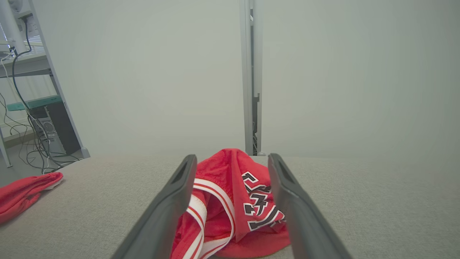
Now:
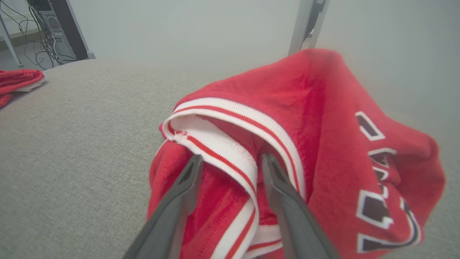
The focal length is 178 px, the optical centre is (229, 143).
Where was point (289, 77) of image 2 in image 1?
[218, 161]
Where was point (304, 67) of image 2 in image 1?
[223, 156]
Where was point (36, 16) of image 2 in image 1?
[33, 122]
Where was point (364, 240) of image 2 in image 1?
[251, 223]
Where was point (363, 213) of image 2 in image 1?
[246, 212]
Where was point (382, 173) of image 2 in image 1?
[264, 196]
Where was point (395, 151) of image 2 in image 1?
[265, 185]
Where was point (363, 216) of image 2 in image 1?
[246, 213]
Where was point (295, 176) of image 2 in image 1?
[226, 204]
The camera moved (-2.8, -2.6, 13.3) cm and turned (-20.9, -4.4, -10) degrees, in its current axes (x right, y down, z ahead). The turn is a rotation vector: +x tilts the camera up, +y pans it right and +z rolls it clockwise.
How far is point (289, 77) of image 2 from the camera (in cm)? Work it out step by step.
Match in image 1: (218, 161)
Lens distortion: small
Without the rotation = (218, 161) rotated by (20.9, 4.4, 10) degrees = (234, 94)
Parallax in x = 234 - 289 = -55 px
Pixels from centre = 234 - 229 = 5 px
Depth = (focal length * move right - pixels from centre * move ahead) / parallax = (178 * (-2.8) - 5 * 13.3) / (-55) = (-498.4 - 66.5) / (-55) = -564.9 / (-55) = 10.3 cm
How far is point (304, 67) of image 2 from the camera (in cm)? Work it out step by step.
Match in image 1: (223, 156)
Lens distortion: small
Without the rotation = (223, 156) rotated by (20.9, 4.4, 10) degrees = (240, 90)
Parallax in x = 240 - 304 = -64 px
Pixels from centre = 240 - 229 = 11 px
Depth = (focal length * move right - pixels from centre * move ahead) / parallax = (178 * (-2.8) - 11 * 13.3) / (-64) = (-498.4 - 146.3) / (-64) = -644.7 / (-64) = 10.1 cm
